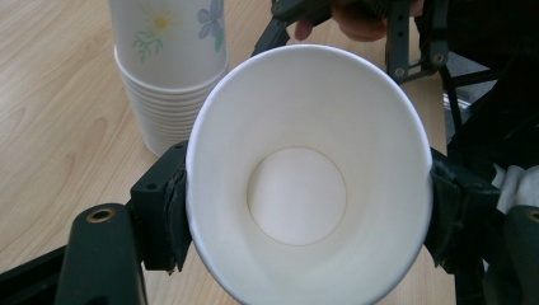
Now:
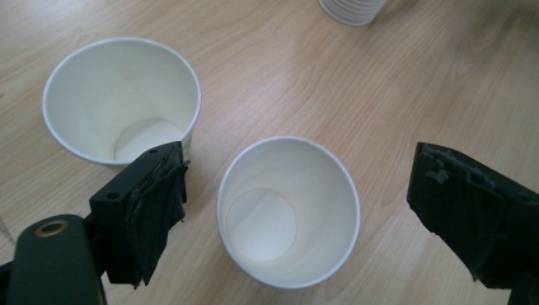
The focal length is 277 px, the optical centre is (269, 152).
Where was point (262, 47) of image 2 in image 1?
hidden
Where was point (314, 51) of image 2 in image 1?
hidden
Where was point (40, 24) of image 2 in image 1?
out of view
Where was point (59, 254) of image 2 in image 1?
on the gripper
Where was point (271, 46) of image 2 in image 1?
hidden
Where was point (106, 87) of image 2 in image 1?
out of view
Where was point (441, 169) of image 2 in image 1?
on the gripper
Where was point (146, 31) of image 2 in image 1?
out of view
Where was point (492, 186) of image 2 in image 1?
on the gripper
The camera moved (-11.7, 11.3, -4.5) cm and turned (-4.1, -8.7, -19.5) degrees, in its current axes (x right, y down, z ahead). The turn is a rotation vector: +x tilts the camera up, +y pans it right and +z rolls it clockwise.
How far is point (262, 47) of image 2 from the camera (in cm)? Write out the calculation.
In image 1: hidden, so can't triangulate
Depth by eye ≈ 26.6 cm
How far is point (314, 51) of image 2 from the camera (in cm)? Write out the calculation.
In image 1: hidden, so can't triangulate
Depth by eye ≈ 27.8 cm
